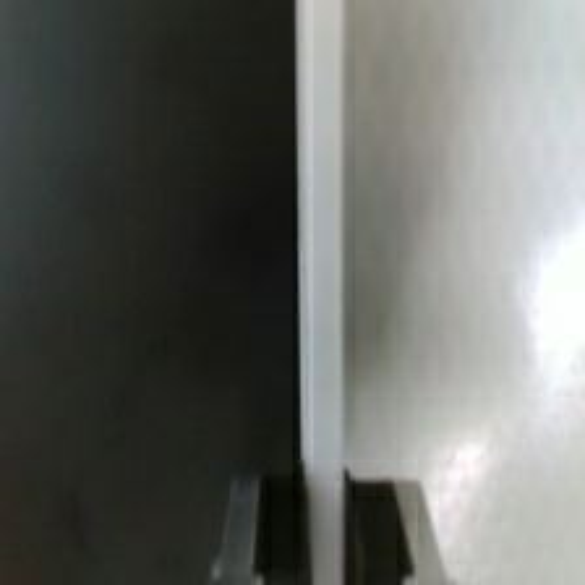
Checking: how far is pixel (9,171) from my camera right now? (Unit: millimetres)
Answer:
The estimated depth of pixel (9,171) from the camera is 107 mm.
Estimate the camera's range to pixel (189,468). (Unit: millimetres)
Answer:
The camera is separated from pixel (189,468) by 114 mm.
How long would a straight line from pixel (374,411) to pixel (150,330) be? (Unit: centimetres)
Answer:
The direct distance between pixel (374,411) and pixel (150,330) works out to 6.0 cm.
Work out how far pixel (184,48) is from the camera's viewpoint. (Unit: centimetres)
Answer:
In camera coordinates, pixel (184,48) has a depth of 10.4 cm.
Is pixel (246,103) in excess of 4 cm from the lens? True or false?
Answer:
true
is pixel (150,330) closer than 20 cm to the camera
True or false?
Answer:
true
